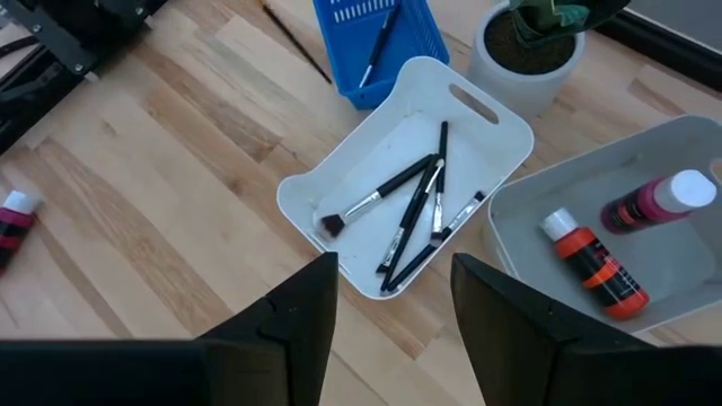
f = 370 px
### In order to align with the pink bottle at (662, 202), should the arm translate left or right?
Right.

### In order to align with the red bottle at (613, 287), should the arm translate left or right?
Right.

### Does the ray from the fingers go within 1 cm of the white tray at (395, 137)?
No.

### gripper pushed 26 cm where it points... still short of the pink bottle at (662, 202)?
No.

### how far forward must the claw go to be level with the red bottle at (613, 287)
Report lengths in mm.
~163 mm.

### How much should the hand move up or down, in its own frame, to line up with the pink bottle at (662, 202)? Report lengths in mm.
36 mm down.

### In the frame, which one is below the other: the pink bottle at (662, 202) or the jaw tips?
The jaw tips.

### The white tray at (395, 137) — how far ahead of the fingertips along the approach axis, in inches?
~12.0 in.

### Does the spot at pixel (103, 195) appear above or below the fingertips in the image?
Above.

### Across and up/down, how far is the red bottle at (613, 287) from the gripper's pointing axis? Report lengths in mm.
198 mm right and 114 mm down.

